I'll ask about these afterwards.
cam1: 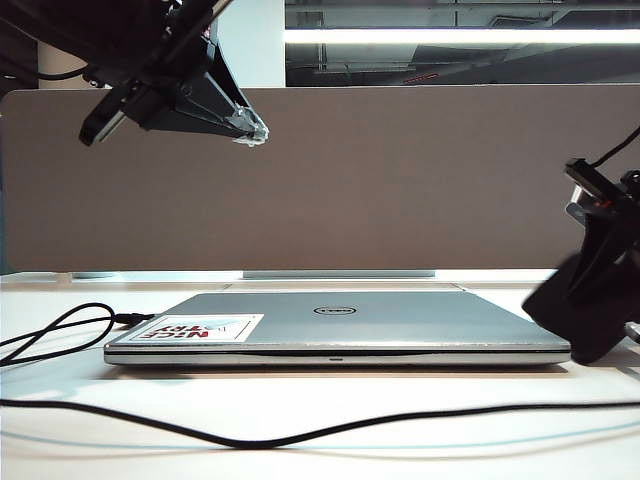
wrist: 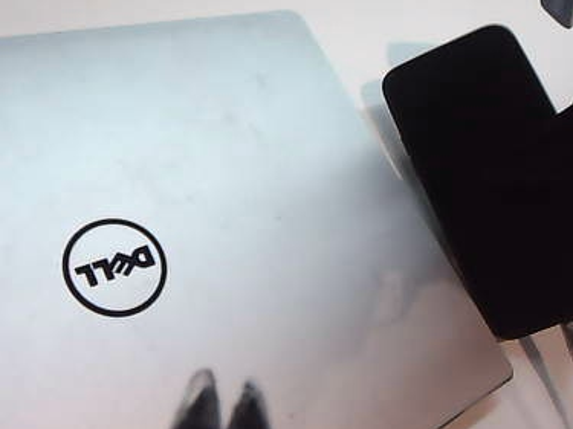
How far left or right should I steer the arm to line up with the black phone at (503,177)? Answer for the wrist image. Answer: right by 115 mm
